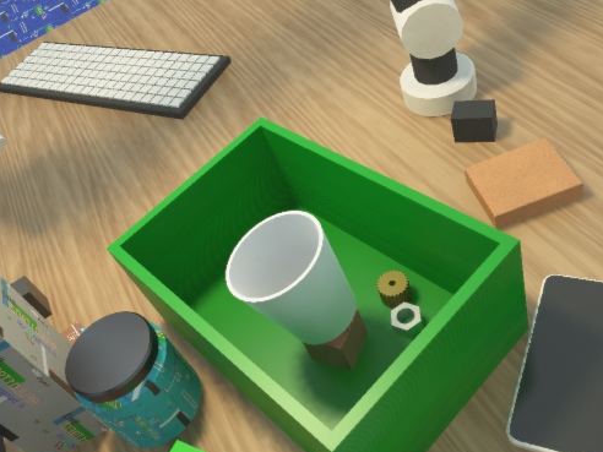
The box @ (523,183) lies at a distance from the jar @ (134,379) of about 40.0 centimeters.
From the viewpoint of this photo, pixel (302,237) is 55.9 centimeters away.
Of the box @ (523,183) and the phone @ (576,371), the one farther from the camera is the box.
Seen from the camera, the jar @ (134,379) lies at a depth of 52.8 centimeters.
